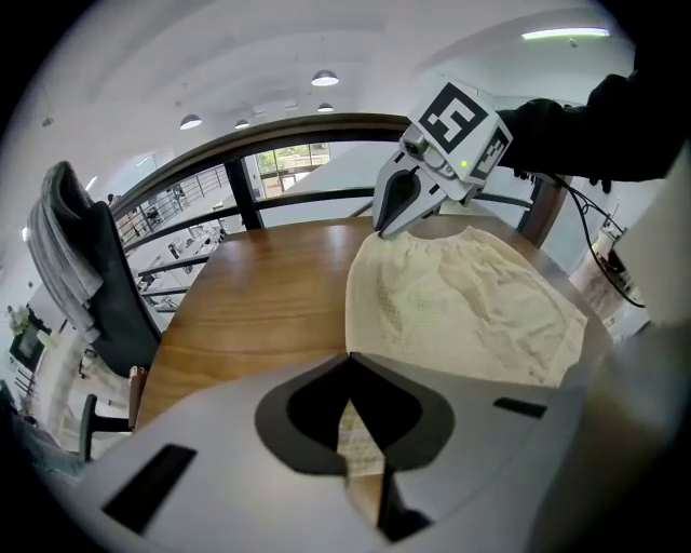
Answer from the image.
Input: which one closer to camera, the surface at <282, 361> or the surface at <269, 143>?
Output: the surface at <282, 361>
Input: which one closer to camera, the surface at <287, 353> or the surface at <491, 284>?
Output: the surface at <287, 353>
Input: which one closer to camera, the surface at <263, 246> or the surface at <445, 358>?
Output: the surface at <445, 358>
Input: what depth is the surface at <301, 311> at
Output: 9.5 inches
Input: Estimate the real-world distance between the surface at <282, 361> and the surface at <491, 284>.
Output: 14.2 inches
